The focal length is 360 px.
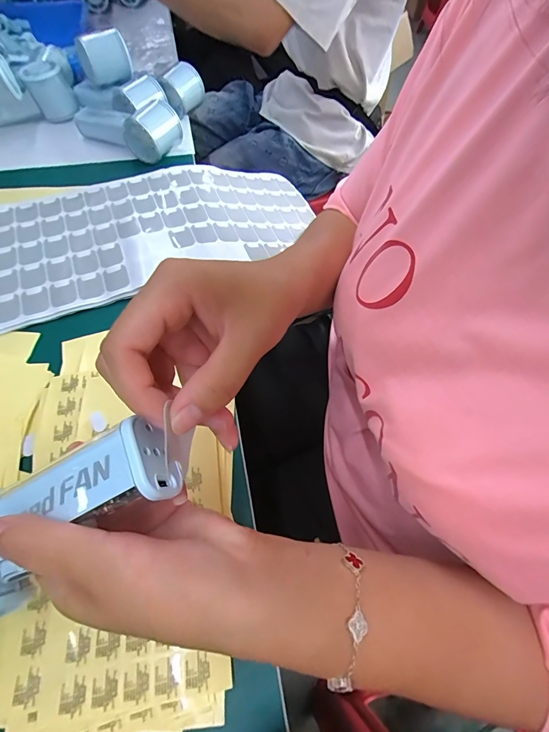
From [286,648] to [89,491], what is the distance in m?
0.105

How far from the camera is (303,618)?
0.150 meters

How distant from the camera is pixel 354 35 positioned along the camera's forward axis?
65.3 cm

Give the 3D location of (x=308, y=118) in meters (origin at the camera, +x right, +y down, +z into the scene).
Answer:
(0.072, -0.528, 0.759)

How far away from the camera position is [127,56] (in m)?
0.501

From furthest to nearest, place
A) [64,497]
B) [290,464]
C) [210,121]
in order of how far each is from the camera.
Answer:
[210,121]
[290,464]
[64,497]

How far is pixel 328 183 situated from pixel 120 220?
0.629 meters

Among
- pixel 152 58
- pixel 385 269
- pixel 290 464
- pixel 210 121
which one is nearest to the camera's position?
pixel 385 269

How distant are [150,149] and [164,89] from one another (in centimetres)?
11.1

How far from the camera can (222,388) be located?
0.163 meters

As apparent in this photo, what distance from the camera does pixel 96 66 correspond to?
510 mm

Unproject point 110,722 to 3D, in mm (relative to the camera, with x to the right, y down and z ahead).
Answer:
(-90, 196, 198)

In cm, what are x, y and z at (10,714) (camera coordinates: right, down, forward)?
(-14.5, 19.2, 19.8)

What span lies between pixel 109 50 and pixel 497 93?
0.543 meters

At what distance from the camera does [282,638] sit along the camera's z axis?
14.6 cm

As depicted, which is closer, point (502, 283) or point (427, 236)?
point (502, 283)

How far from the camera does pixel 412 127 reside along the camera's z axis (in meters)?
0.229

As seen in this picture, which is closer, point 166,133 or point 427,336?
point 427,336

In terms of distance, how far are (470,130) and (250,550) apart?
9.48 inches

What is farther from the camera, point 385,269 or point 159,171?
point 159,171

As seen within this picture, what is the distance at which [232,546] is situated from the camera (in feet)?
0.545

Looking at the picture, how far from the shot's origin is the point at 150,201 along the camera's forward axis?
1.412ft

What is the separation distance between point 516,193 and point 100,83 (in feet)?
1.988
